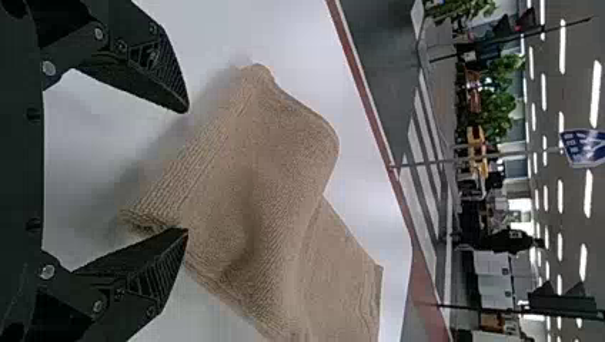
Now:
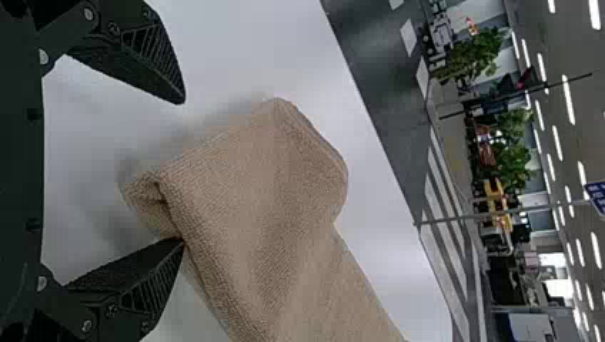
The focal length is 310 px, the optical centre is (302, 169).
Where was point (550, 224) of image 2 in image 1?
[523, 172]
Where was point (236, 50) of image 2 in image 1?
out of view
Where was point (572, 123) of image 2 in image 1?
[562, 72]
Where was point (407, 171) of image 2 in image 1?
[392, 115]
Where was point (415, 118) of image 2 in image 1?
[405, 61]
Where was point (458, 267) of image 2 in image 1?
[433, 210]
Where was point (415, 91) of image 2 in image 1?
[408, 31]
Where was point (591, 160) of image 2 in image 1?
[571, 111]
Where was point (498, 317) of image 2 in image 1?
[464, 254]
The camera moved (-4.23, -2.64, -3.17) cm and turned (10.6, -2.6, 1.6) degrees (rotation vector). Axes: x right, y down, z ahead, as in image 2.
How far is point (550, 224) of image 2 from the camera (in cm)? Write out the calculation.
Match in image 1: (523, 172)
Lens distortion: small
Without the rotation = (523, 172) rotated by (-10.6, 2.6, -1.6) degrees = (550, 224)
Parallax in x = 550 - 550 = 0 px, too small to triangulate
Depth: about 1017.3 cm
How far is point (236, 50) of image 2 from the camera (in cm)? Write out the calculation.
Match in image 1: out of view, so can't triangulate
Depth: about 30.2 cm
